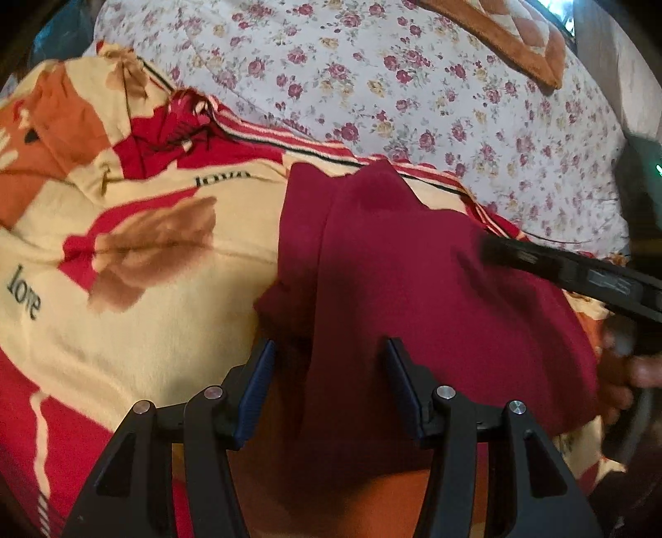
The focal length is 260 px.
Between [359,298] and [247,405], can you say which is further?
[359,298]

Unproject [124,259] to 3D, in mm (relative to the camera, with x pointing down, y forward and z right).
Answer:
(-12, 132, -142)

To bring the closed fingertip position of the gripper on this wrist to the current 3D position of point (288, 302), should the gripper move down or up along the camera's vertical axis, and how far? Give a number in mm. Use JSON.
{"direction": "up", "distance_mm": 21}

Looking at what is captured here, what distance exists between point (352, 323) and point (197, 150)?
0.266m

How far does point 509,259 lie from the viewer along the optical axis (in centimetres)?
14.6

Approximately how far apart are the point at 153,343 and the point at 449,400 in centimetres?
13.3

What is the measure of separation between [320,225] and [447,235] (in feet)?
0.332

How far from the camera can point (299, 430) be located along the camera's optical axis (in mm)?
102

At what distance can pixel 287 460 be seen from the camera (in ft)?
0.299

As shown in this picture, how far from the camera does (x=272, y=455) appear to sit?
0.302 ft

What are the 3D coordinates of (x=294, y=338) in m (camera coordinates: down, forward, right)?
(0.031, 0.126, -0.019)

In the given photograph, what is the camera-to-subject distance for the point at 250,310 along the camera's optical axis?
13.9 cm

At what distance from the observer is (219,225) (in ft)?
0.542

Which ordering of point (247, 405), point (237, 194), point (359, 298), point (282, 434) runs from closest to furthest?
point (247, 405) < point (282, 434) < point (359, 298) < point (237, 194)

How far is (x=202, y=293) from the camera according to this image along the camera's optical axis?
0.133 meters

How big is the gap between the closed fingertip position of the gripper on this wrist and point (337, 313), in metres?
0.017

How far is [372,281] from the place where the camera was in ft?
0.463

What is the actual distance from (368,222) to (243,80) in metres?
0.285

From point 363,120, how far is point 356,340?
11.73 inches

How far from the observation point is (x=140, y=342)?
0.100 meters

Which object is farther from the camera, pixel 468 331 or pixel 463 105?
pixel 463 105

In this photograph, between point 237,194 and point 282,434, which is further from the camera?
point 237,194

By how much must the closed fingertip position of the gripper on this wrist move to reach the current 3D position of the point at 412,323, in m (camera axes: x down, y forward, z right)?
(-0.009, 0.002, 0.044)

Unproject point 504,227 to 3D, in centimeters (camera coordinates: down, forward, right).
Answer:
(-8.3, 35.0, 29.1)

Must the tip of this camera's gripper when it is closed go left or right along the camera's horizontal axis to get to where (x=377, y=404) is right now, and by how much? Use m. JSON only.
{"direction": "right", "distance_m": 0.021}

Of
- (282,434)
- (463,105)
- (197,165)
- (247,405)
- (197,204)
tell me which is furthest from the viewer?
(463,105)

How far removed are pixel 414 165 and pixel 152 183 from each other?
33.0 centimetres
